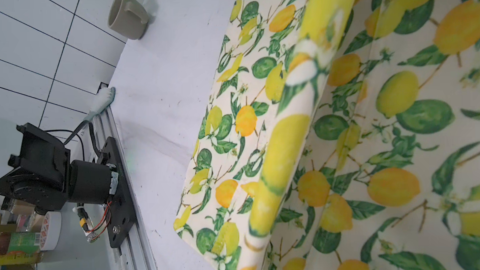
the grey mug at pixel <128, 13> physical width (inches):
3.1
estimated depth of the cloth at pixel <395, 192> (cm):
12.3
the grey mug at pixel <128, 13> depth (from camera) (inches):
15.5
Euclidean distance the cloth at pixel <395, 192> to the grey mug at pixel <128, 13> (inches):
18.4
